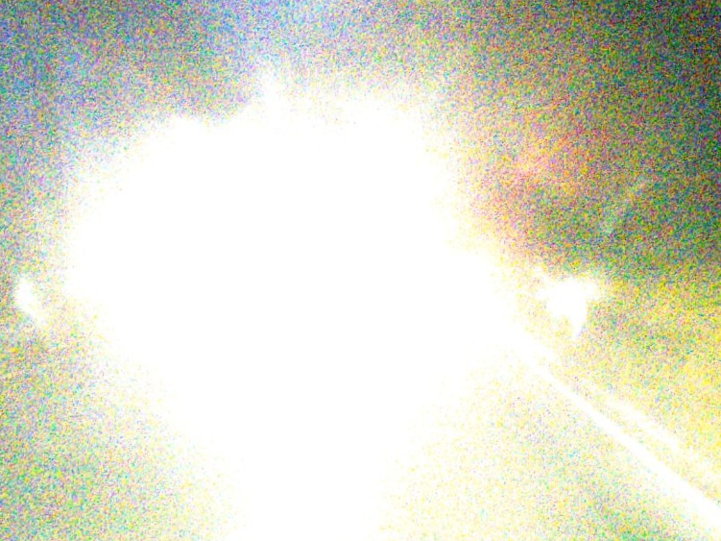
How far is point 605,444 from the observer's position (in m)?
13.0

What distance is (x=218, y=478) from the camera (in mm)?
10784

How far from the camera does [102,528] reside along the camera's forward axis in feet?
29.4

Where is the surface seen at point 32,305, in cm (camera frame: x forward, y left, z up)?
(2552, 532, -54)

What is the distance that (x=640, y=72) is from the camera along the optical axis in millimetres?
41046

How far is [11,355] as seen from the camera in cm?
2434

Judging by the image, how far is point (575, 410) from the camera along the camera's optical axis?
1565cm

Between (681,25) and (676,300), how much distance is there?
48.1 ft

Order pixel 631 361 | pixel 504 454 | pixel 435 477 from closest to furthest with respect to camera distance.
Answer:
pixel 435 477
pixel 504 454
pixel 631 361

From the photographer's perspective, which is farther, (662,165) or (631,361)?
(662,165)

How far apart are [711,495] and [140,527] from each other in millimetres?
3725

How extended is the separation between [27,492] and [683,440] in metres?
5.18

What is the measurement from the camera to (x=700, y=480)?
1053 cm

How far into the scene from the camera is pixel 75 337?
28.2 m

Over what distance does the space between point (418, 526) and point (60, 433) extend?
5680mm

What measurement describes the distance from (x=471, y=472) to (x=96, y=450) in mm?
3033

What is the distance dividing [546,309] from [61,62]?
84.6 feet

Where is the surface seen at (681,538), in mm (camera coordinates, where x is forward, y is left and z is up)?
(8526, -1779, -1415)

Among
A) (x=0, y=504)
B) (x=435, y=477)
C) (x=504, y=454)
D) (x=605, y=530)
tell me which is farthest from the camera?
(x=504, y=454)

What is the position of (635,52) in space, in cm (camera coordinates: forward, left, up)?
(4105, -733, 556)

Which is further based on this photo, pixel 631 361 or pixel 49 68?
pixel 49 68

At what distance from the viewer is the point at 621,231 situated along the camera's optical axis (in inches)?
2044

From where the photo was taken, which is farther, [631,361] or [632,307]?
[632,307]
